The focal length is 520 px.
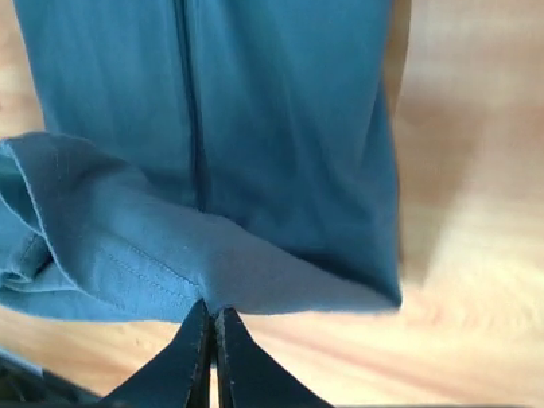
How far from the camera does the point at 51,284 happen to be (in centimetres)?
22.4

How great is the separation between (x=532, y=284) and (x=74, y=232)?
0.18 meters

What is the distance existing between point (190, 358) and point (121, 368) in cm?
34.4

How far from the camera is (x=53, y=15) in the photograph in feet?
0.98

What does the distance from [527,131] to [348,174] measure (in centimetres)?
7.0

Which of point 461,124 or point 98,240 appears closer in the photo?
point 98,240

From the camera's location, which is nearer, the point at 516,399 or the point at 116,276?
the point at 116,276

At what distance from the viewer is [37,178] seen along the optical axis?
0.19m

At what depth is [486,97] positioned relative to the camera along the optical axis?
0.680 feet

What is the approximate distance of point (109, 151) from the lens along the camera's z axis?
0.31m

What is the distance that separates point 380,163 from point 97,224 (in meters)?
0.12

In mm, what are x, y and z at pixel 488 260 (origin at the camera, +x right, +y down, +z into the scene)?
(90, 24, 228)

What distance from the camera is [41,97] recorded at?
12.84 inches

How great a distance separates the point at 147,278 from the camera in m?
0.17

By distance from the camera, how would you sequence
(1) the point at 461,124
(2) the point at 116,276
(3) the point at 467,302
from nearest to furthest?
(2) the point at 116,276 → (1) the point at 461,124 → (3) the point at 467,302

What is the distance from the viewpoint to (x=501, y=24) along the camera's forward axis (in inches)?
7.76

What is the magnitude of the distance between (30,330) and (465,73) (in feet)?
1.41

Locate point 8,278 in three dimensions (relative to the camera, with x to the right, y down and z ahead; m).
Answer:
(-0.125, 0.035, 0.234)

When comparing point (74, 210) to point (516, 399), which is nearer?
point (74, 210)

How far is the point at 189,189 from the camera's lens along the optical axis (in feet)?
0.94

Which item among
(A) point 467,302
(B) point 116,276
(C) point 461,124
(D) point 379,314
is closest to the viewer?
(B) point 116,276

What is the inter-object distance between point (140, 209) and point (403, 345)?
151 mm

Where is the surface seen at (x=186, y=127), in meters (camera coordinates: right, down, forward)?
(-0.045, -0.040, 0.276)
